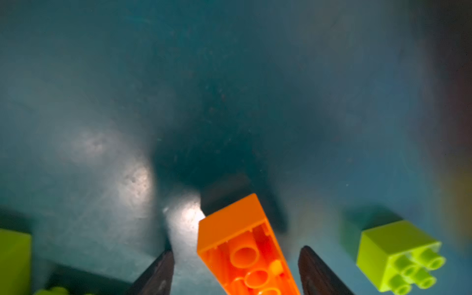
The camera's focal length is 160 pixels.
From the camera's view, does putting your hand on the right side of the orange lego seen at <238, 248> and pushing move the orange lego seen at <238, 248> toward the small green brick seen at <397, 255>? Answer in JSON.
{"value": "no"}
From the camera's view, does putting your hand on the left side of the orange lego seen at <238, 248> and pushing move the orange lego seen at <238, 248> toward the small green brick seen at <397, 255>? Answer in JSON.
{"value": "yes"}
